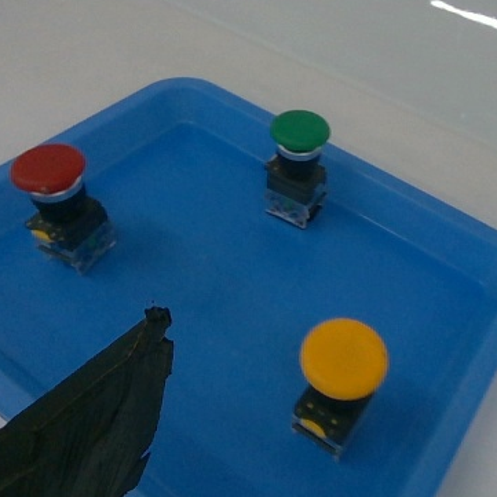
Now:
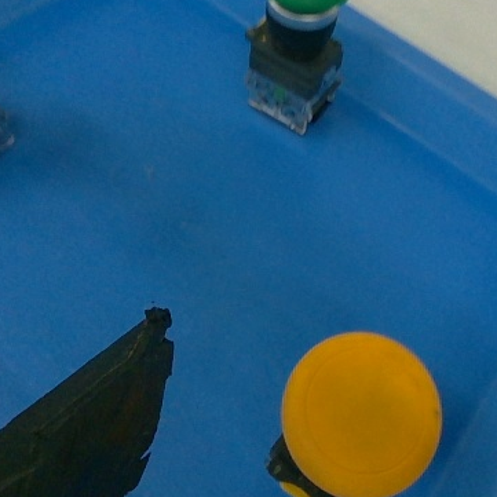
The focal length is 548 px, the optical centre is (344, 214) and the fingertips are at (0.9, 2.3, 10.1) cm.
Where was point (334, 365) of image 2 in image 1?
[327, 333]
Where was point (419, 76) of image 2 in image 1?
[380, 185]
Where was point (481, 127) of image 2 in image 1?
[422, 215]
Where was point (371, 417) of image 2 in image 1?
[348, 357]
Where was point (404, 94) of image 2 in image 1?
[370, 198]
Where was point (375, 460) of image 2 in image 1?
[351, 376]
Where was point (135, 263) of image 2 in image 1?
[198, 314]
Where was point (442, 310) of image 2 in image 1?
[400, 332]
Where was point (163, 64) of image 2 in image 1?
[207, 189]
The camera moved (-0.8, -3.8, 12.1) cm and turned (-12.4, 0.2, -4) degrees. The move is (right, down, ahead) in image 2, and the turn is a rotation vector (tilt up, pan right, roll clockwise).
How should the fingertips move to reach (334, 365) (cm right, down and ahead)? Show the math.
Match in image 1: (327, 333)
Lens distortion: small
With the camera's turn undone = (327, 333) rotated by (12.4, -0.2, 4) degrees = (322, 211)
Parallax in y = 211 - 365 = -154 px
Pixels from centre = 211 - 214 = -3 px
Depth = (focal length · move down - pixels from centre · move ahead) / parallax = (548 · (-3.8) - (-3) · 12.1) / (-154) = (-2082.4 - (-36.3)) / (-154) = -2046.1 / (-154) = 13.3 cm
Right of the camera = (x - centre x) · depth / focal length = (334 - 344) · 13.3 / 548 = -0.2 cm
Down from the camera = (y - centre y) · depth / focal length = (365 - 214) · 13.3 / 548 = 3.7 cm
Offset = (right, down, depth) - fingertips = (-0.2, 3.7, 13.3) - (0.9, 2.3, 10.1) = (-1.1, 1.4, 3.2) cm
Between the fingers? no
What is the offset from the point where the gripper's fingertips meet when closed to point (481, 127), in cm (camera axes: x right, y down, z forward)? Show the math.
Match in image 1: (422, 215)
Lens distortion: small
With the camera's turn undone = (422, 215) rotated by (12.4, -0.2, 4) degrees = (426, 100)
Parallax in x = 426 - 481 = -55 px
Pixels from centre = 426 - 344 = 82 px
Depth = (focal length · move right - pixels from centre · move ahead) / parallax = (548 · (-0.8) - 82 · 12.1) / (-55) = (-438.4 - 992.2) / (-55) = -1430.6 / (-55) = 26.0 cm
Right of the camera = (x - centre x) · depth / focal length = (481 - 344) · 26.0 / 548 = 6.5 cm
Down from the camera = (y - centre y) · depth / focal length = (127 - 214) · 26.0 / 548 = -4.1 cm
Offset = (right, down, depth) - fingertips = (6.5, -4.1, 26.0) - (0.9, 2.3, 10.1) = (5.6, -6.4, 15.9) cm
Between the fingers? no
